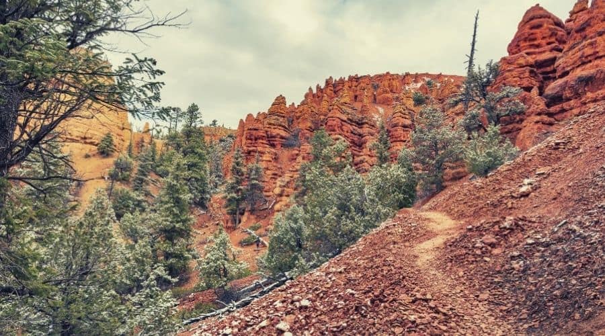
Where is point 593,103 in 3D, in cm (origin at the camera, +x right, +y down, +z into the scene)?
(1888, -420, 2048)

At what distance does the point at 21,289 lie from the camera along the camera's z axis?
581 centimetres

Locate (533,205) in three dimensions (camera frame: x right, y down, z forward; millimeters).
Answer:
(6618, 1069, 9062)

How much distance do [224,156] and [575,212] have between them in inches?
2364

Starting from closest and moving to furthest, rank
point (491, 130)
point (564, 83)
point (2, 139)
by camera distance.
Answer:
point (2, 139) → point (491, 130) → point (564, 83)

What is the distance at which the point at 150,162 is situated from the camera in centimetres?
5209

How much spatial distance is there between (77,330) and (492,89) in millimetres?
33312

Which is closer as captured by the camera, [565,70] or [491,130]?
[491,130]

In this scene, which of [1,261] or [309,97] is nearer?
[1,261]

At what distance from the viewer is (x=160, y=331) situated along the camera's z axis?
33.4 ft

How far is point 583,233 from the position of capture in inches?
238

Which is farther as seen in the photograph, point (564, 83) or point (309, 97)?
point (309, 97)

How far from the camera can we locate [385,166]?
2430cm

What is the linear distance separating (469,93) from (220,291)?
2636 cm

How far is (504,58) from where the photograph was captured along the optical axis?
2939 centimetres

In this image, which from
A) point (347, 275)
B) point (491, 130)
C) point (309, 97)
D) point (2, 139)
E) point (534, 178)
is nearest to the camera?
point (2, 139)

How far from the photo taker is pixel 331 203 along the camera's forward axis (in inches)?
686

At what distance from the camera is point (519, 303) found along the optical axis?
5418 mm

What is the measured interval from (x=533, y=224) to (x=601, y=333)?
14.5 ft

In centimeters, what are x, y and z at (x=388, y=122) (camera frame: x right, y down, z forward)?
(1273, -669, 4659)

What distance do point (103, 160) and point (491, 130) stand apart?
70927mm

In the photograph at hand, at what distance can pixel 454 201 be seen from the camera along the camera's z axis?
1323 centimetres

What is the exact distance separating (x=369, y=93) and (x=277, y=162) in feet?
95.9
